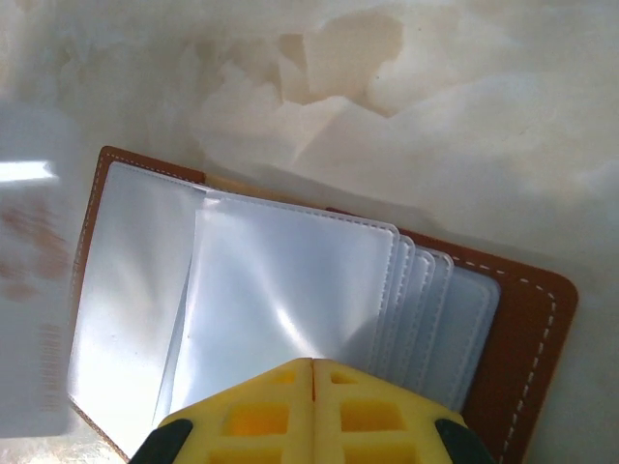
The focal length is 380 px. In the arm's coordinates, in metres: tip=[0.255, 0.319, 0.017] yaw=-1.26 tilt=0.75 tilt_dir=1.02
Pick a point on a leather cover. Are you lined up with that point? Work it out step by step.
Leather cover: at (538, 302)
Where the gripper would land, going straight down: (328, 372)
Gap right in the picture: about 0.048 m
Gap up in the picture: about 0.020 m
Picture right, in the arm's axes = (cos(yaw), sin(yaw)) = (cos(-1.26), sin(-1.26)) = (0.306, -0.952)
Picture up, in the arm's axes = (-sin(yaw), cos(yaw)) = (0.952, 0.306)
Move = gap right * picture right + gap up * picture up = 0.048 * (0.306, -0.952) + 0.020 * (0.952, 0.306) = (0.034, -0.040) m
New position = tip + move = (0.255, 0.319) + (0.034, -0.040) = (0.289, 0.279) m
Distance to move = sqrt(0.034^2 + (-0.040)^2) = 0.052 m
Lined up (within 0.02 m)? 0.052 >= 0.02, so no
